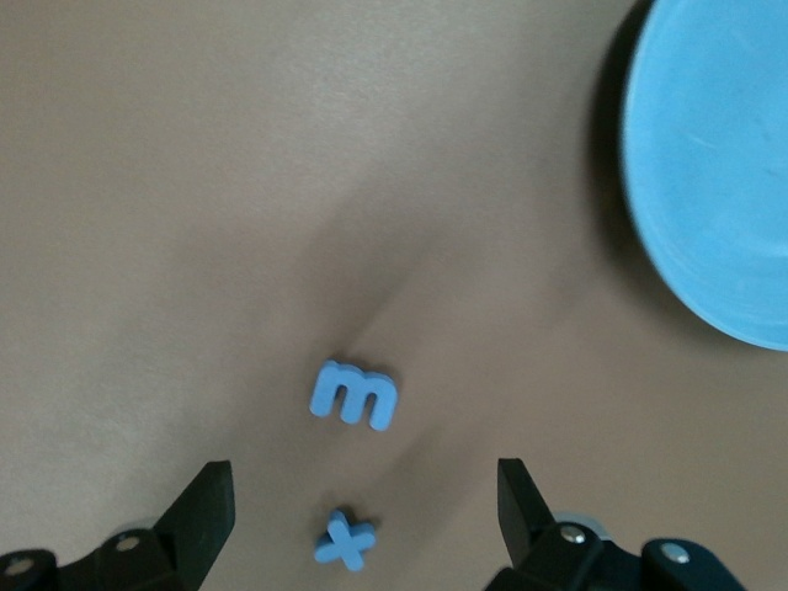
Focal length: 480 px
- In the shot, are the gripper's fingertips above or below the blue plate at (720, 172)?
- The gripper's fingertips appear below the blue plate at (720, 172) in the shot.
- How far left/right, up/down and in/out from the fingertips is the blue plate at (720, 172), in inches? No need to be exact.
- 6 in to the right, 4 in up and 2 in forward, relative to the hand.
